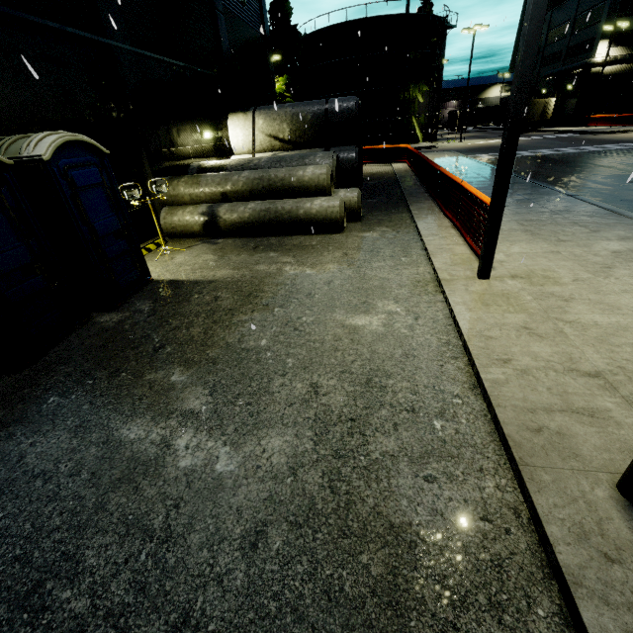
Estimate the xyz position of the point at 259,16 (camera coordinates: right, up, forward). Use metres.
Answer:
(-3.55, 18.72, 19.73)

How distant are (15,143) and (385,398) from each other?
682 cm

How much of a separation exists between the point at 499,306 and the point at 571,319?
34.3 inches

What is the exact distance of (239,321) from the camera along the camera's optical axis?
210 inches

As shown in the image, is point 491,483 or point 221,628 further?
point 491,483

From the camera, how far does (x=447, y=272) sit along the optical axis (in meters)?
6.00

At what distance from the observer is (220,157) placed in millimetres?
15102

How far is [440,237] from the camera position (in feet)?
25.4

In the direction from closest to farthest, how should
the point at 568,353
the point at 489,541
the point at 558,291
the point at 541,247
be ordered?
1. the point at 489,541
2. the point at 568,353
3. the point at 558,291
4. the point at 541,247

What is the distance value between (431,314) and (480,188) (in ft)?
33.0

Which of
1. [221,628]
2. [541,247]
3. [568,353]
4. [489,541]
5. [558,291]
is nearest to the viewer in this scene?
[221,628]

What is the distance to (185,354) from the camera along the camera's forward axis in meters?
4.65

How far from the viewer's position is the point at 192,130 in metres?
12.6

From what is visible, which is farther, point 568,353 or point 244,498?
point 568,353

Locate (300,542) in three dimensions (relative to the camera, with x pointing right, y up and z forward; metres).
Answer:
(-0.12, -1.72, 2.40)

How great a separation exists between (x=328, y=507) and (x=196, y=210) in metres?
9.40

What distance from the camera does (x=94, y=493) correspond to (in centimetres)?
289

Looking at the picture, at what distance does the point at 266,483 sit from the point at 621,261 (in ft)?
23.4

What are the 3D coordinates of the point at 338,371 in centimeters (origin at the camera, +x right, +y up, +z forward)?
(28, -70, 405)

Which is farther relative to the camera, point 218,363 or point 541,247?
point 541,247

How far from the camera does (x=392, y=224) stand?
31.8 ft

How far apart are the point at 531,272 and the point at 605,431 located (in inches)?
143

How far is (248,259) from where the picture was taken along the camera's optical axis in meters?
7.99
